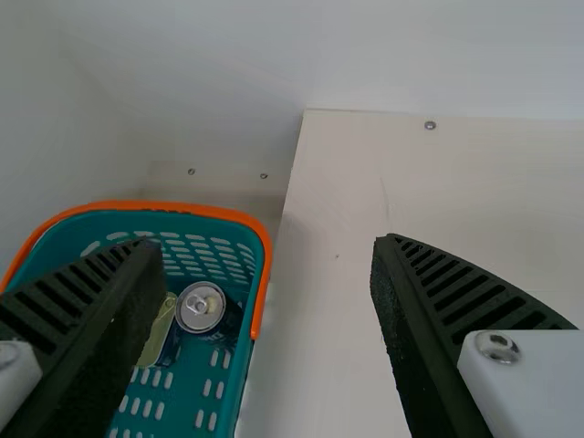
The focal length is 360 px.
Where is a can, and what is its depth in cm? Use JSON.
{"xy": [202, 307], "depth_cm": 37.0}
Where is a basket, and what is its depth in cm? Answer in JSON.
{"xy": [263, 241], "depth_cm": 34.9}
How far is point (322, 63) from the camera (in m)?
0.433
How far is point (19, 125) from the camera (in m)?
0.437
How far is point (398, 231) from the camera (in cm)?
40.1
